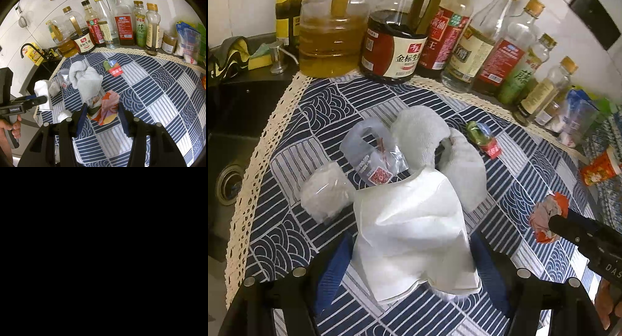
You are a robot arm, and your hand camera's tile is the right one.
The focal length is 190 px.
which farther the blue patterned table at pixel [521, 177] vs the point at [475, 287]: the blue patterned table at pixel [521, 177]
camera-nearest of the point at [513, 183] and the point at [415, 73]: the point at [513, 183]
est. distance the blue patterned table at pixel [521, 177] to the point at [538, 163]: 83 mm
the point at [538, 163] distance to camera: 343 mm
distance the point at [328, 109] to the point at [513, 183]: 316 mm
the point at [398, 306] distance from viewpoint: 163 mm
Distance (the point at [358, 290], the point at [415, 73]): 370 mm
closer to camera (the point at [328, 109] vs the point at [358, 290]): the point at [358, 290]
